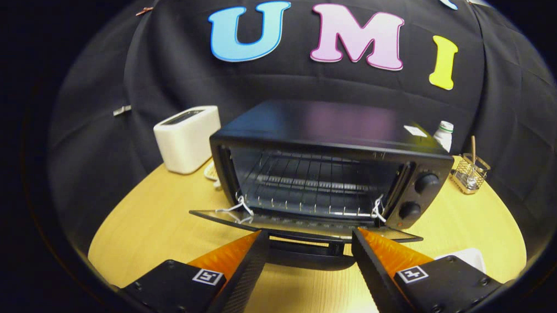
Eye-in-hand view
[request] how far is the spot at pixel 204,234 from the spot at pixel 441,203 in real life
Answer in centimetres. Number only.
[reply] 51.8
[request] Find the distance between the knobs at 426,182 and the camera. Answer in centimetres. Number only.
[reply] 17.3
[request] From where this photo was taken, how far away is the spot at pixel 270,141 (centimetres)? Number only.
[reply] 20.4
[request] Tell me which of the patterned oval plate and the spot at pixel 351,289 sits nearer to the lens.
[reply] no patterned oval plate in view
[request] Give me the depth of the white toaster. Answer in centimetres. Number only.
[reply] 42.8
